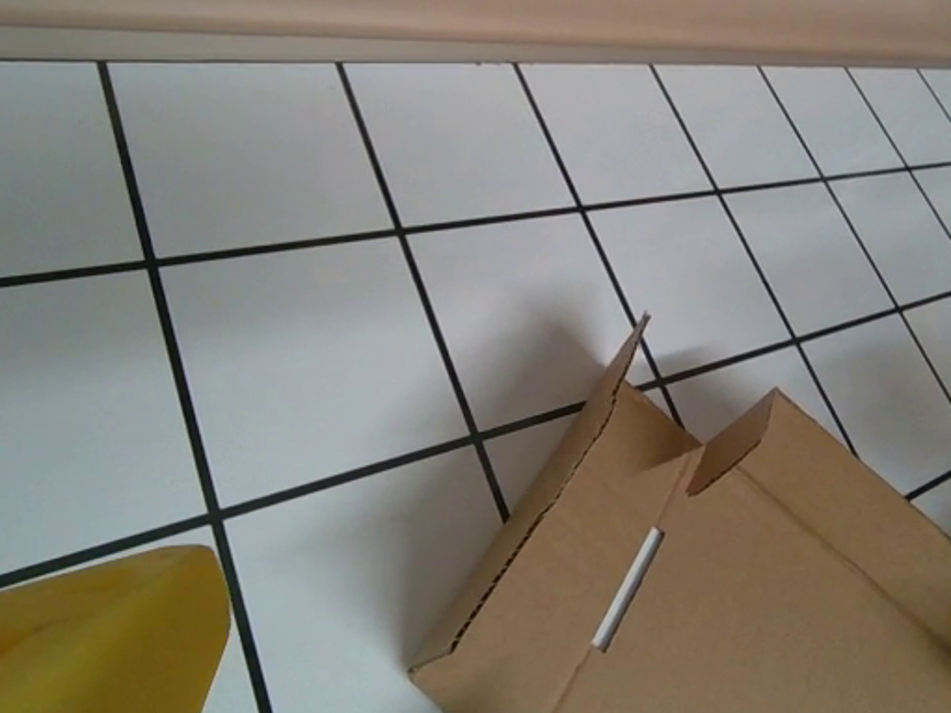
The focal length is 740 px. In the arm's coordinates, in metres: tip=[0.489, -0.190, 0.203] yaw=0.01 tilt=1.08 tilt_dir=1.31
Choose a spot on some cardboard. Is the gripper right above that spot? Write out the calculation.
Cardboard: pixel (782, 624)
Where the gripper would land: (331, 700)
Gap right in the picture ≈ 0.178 m
Gap up in the picture ≈ 0.033 m
Picture right, in the arm's axes = (cos(yaw), sin(yaw)) = (cos(0.01), sin(0.01)) = (1.000, 0.010)
Picture up, in the arm's axes = (-sin(yaw), cos(yaw)) = (-0.010, 1.000)
Move = gap right × picture right + gap up × picture up = 0.178 × (1.000, 0.010) + 0.033 × (-0.010, 1.000) = (0.178, 0.035) m
New position = tip + move = (0.489, -0.190) + (0.178, 0.035) = (0.667, -0.155) m
Length of the move = √(0.178² + 0.035²) = 0.181 m
Lined up (within 0.02 m)? 0.181 ≥ 0.02, so no
